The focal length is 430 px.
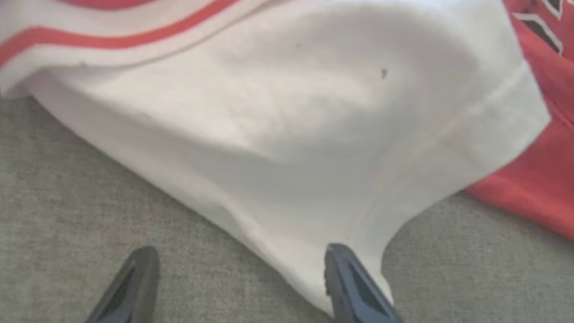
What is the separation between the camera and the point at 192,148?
11.0 cm

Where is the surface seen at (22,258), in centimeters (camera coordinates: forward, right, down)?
(9.1, -6.2, 2.2)

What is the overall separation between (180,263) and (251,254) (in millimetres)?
21

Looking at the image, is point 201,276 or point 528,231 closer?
point 201,276

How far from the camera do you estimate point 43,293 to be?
90 millimetres

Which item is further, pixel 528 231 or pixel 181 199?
pixel 528 231

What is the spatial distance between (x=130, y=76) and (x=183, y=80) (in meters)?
0.013

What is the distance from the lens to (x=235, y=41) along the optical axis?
11.7 centimetres

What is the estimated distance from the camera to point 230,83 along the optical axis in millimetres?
114

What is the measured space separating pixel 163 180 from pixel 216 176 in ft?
0.046

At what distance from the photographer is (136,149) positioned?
0.110m

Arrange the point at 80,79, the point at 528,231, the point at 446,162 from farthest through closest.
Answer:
the point at 528,231 > the point at 446,162 > the point at 80,79

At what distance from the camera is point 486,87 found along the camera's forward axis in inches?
4.35

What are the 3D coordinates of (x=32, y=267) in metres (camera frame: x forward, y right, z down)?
(0.092, -0.059, 0.024)

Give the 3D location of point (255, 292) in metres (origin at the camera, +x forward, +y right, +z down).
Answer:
(0.117, -0.009, 0.037)

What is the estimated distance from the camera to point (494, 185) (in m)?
0.182

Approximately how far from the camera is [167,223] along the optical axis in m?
0.113

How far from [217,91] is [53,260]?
5.9 cm

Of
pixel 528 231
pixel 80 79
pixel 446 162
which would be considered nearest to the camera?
pixel 80 79

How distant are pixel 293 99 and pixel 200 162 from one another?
2.9 cm

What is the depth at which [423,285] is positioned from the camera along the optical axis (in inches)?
5.83

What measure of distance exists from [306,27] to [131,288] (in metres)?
0.077
